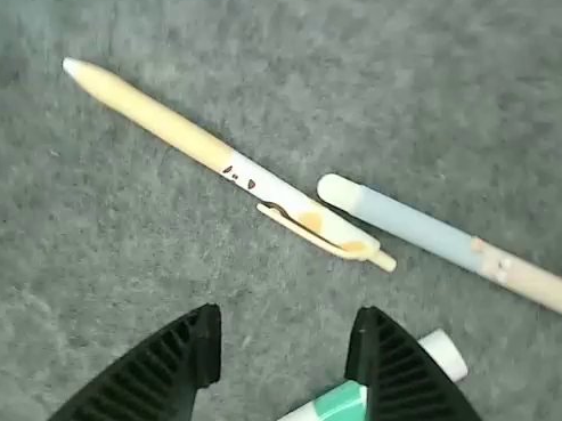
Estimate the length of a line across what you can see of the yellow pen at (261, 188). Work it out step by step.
True span ≈ 14.8 cm
Opposite edges: (62, 63), (390, 270)
Apparent span = √((390 - 62)² + (270 - 63)²) = 388 px
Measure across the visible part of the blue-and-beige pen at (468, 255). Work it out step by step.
True span ≈ 1.3 cm
Opposite edges: (463, 267), (477, 237)
Apparent span = √((477 - 463)² + (267 - 237)²) = 33 px
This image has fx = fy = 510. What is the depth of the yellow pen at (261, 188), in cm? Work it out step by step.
Distance = focal length × true span / apparent span = 510 × 14.8 / 388 = 19.5 cm
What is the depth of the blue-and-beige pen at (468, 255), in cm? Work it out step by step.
Distance = focal length × true span / apparent span = 510 × 1.3 / 33 = 20.1 cm
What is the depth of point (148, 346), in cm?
11.1
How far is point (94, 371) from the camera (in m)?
0.211
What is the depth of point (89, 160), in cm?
19.7
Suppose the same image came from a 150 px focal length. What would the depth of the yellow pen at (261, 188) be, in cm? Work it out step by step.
Distance = focal length × true span / apparent span = 150 × 14.8 / 388 = 5.7 cm
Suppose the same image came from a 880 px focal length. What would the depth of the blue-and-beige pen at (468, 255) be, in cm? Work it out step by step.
Distance = focal length × true span / apparent span = 880 × 1.3 / 33 = 34.7 cm
